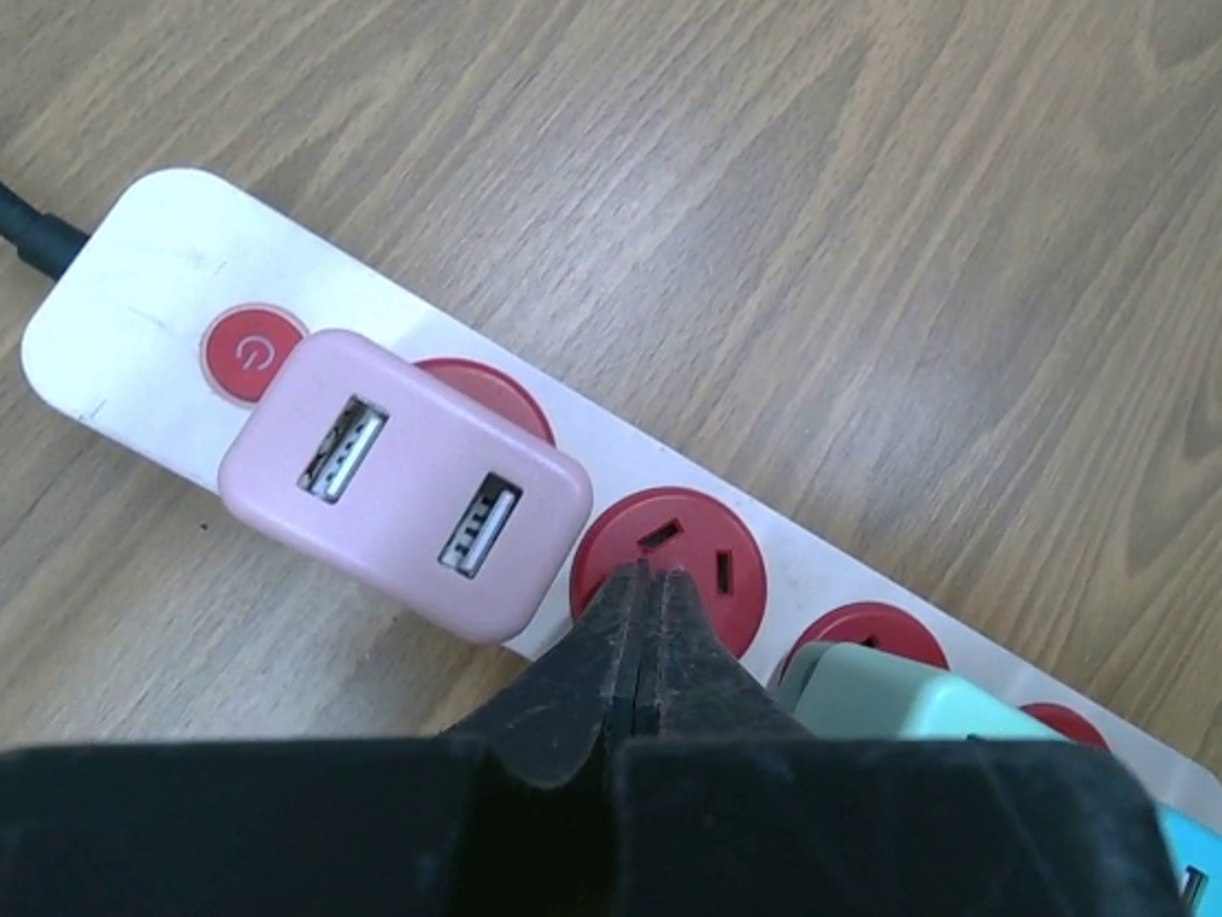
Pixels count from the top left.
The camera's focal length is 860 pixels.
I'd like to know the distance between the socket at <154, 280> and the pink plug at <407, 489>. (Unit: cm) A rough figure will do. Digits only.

7

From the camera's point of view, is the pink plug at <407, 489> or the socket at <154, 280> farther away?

socket

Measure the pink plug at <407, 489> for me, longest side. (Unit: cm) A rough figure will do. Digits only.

4

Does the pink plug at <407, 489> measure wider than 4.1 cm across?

no

